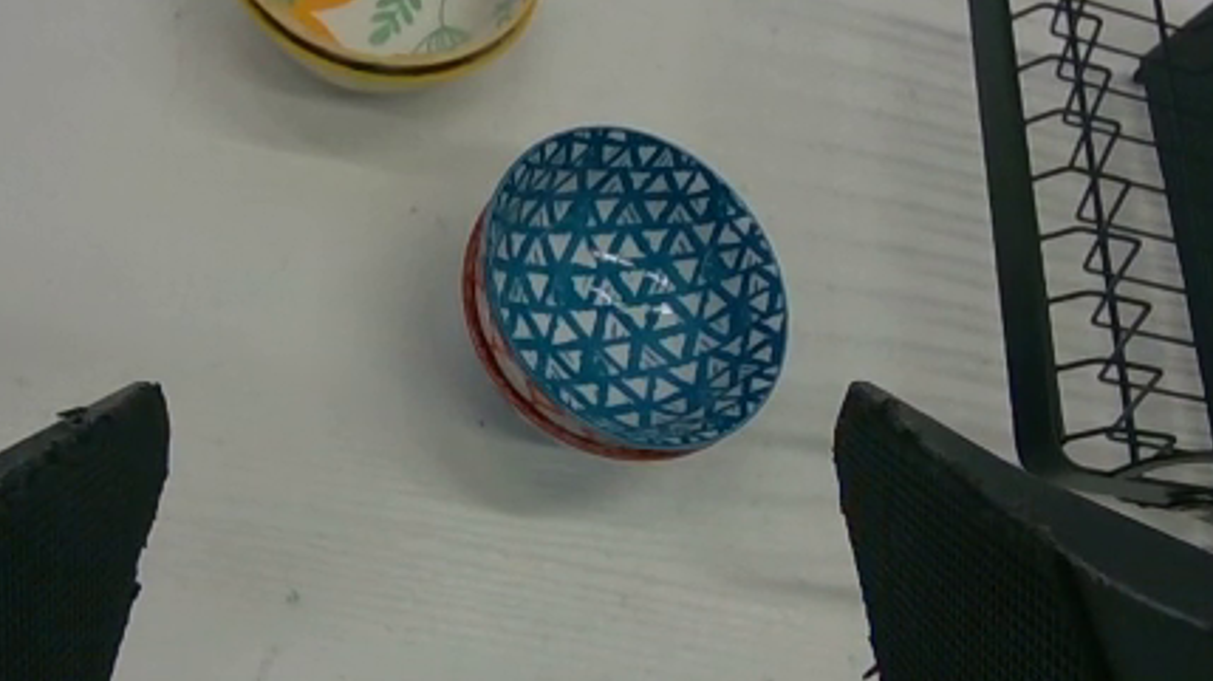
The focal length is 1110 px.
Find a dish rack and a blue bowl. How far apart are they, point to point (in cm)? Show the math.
Dish rack: pixel (1205, 69), depth: about 50.8 cm
Blue bowl: pixel (629, 269), depth: about 42.4 cm
Difference in the image plane: about 29.0 cm
Depth difference = 50.8 - 42.4 = 8.4 cm
Straight-line distance = sqrt(difference in the image plane^2 + depth difference^2) = sqrt(29.0^2 + 8.4^2) = 30.2 cm
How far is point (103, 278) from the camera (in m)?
0.39
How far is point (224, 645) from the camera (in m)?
0.36
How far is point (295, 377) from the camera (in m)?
0.40
